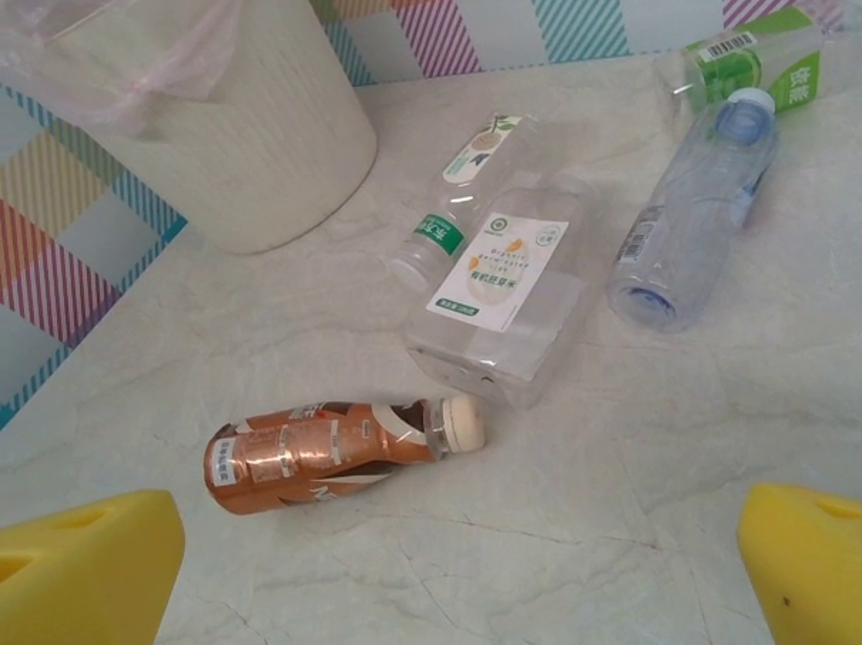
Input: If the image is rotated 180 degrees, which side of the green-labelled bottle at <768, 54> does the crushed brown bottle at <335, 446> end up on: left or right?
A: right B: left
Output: A
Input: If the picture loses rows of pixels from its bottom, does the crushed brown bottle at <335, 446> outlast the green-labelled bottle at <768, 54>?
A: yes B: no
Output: B
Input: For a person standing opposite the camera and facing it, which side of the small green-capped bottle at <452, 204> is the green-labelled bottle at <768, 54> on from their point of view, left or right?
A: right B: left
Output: B
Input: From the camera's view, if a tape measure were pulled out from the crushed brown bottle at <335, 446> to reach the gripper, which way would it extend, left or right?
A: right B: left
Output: A
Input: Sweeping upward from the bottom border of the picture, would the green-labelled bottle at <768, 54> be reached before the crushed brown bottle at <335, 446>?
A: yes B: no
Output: B
